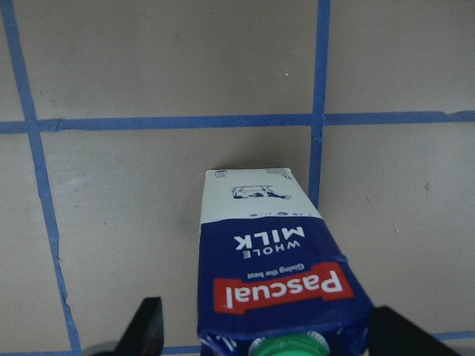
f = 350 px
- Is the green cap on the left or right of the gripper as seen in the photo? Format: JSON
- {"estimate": "right"}
